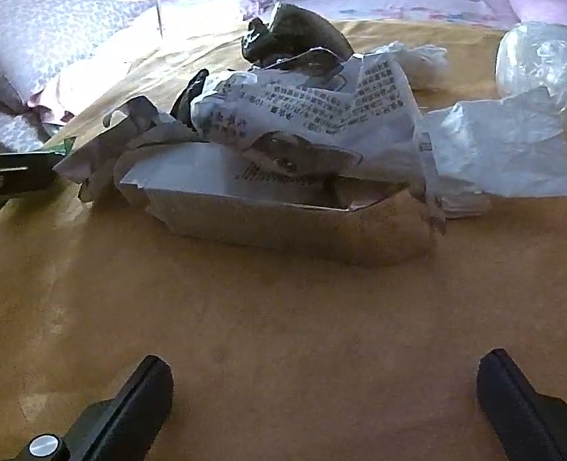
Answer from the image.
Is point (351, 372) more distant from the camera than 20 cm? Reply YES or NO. NO
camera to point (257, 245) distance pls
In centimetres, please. About 15.4 cm.
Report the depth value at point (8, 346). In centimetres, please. Approximately 13.4 cm.
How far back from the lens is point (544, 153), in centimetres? Point (544, 153) sits about 14.8 cm away.
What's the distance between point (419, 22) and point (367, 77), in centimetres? Around 33.2 cm, point to point.
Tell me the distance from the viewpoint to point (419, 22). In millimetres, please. That's 378 mm.
